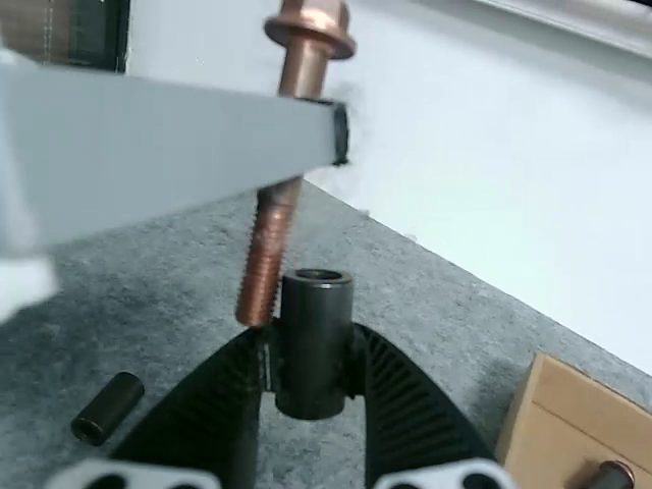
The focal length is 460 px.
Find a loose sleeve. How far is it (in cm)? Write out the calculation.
Location: (107, 408)
Endpoints: (96, 396), (121, 421)
Apparent size = √((121 - 96)² + (421 - 396)²) = 35 px
Physical size ≈ 1.8 cm
Depth = focal length × physical size / apparent size = 460 × 1.8 / 35 = 23.7 cm
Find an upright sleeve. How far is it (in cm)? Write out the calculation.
Location: (314, 331)
Endpoints: (303, 418), (318, 269)
Apparent size = √((318 - 303)² + (418 - 269)²) = 150 px
Physical size ≈ 4.0 cm
Depth = focal length × physical size / apparent size = 460 × 4.0 / 150 = 12.3 cm
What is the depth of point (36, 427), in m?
0.222
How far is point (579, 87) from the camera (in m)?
0.391
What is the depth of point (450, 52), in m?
0.440
